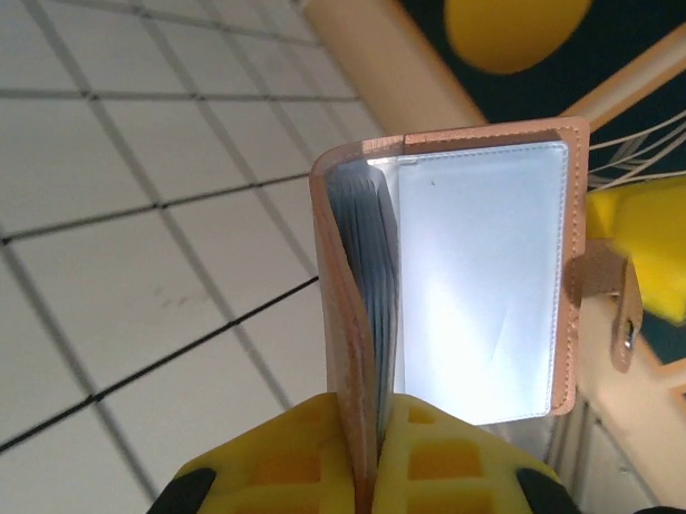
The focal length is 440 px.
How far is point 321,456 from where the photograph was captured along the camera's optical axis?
0.068 metres

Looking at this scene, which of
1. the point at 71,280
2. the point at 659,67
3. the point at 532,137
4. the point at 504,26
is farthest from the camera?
the point at 504,26

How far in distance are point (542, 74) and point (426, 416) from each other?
1.970 ft

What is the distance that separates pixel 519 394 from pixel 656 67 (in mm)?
528

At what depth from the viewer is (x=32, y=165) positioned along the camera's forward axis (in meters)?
0.270

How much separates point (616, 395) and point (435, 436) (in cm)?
67.7

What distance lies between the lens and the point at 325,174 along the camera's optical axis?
109 mm

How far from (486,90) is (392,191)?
54.9 cm

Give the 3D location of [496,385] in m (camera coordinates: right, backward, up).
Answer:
(0.055, -0.156, -0.046)

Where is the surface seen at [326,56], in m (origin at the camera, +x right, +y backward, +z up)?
(-0.024, -0.641, 0.292)

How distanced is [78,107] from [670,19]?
59.8cm

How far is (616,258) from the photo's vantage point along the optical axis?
15.3cm

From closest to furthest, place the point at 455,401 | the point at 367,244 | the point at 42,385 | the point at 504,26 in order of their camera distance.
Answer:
the point at 367,244 < the point at 455,401 < the point at 42,385 < the point at 504,26

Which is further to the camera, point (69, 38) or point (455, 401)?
point (69, 38)

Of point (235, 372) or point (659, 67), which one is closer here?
point (235, 372)

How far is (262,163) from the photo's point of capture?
1.374 ft

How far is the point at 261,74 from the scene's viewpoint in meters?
0.499

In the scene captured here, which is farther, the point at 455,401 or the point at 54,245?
the point at 54,245

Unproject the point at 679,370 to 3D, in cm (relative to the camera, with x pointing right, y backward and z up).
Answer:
(44.0, -56.5, -14.8)

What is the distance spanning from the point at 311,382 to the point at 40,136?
0.246 meters

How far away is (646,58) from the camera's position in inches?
19.86

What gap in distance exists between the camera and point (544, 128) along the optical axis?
13.4cm

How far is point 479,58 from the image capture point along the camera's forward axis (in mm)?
596
